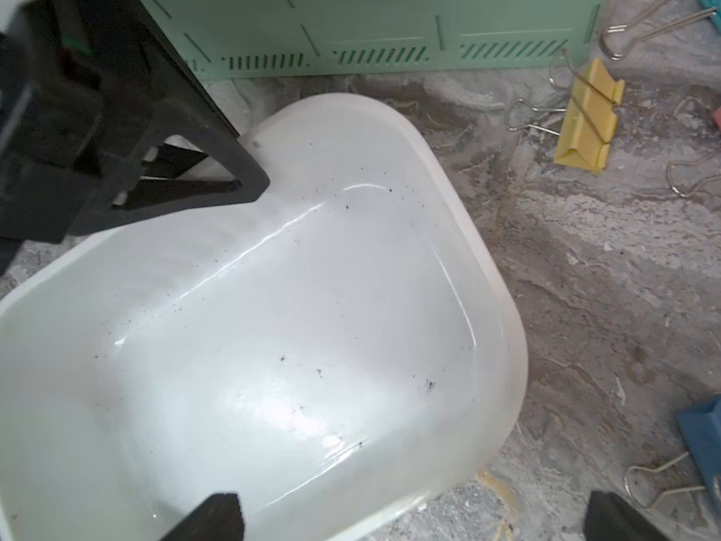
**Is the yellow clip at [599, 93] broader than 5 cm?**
No

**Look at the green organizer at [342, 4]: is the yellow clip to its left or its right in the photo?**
Right

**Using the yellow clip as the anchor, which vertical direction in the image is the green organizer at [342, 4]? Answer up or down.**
Up

